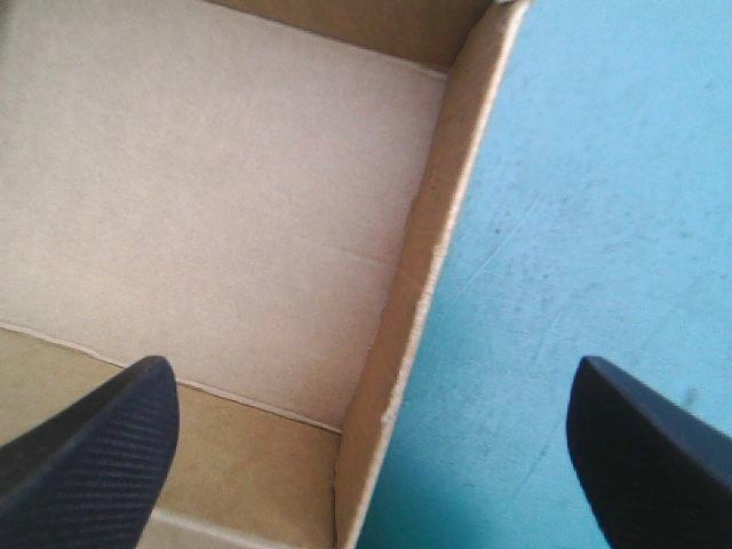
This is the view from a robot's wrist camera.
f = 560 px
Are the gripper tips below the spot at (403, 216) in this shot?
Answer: Yes.
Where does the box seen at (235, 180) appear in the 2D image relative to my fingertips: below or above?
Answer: Above.
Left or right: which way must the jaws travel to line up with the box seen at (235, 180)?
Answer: Left.
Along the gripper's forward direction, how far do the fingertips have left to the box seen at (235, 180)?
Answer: 6.4 inches.
